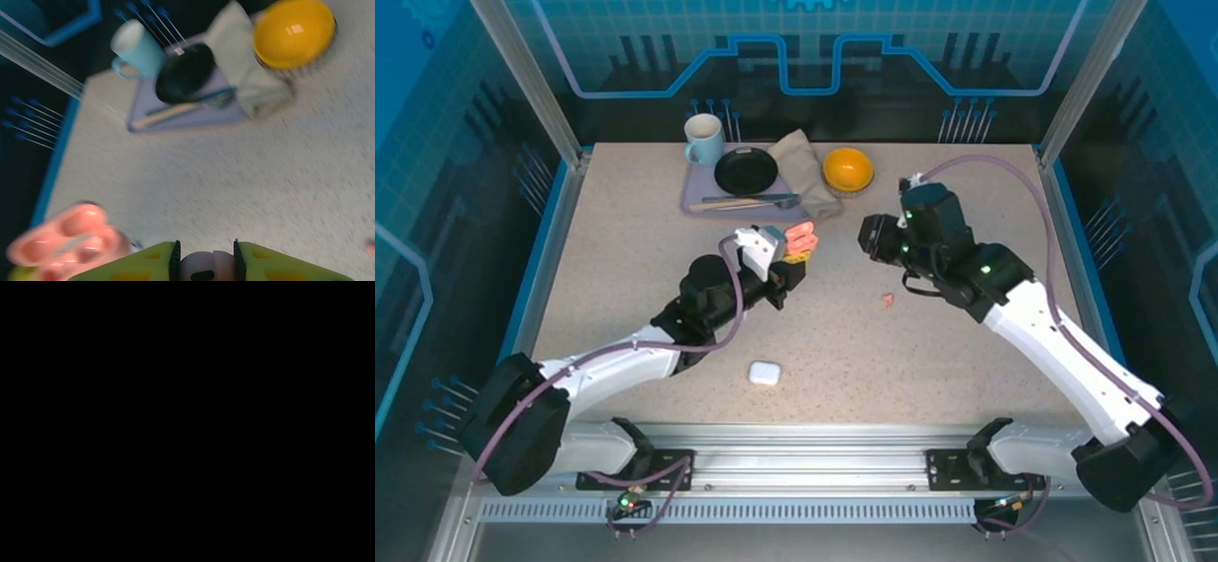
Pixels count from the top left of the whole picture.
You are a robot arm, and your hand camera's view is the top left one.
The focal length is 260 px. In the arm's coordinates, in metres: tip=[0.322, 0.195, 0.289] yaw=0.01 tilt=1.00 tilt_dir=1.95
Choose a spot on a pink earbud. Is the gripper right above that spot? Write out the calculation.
Pink earbud: pixel (201, 276)
Going straight down, the gripper lands at: (206, 255)
Gap right in the picture ≈ 0.003 m
Gap up in the picture ≈ -0.007 m
Picture right, in the arm's axes = (cos(yaw), sin(yaw)) = (cos(0.01), sin(0.01)) = (1.000, 0.010)
Picture up, in the arm's axes = (-sin(yaw), cos(yaw)) = (-0.010, 1.000)
Move = gap right × picture right + gap up × picture up = 0.003 × (1.000, 0.010) + (-0.007) × (-0.010, 1.000) = (0.003, -0.007) m
New position = tip + move = (0.322, 0.195) + (0.003, -0.007) = (0.325, 0.188) m
Distance to move = √(0.003² + (-0.007)²) = 0.008 m
Lined up (within 0.02 m)? 0.008 < 0.02, so yes
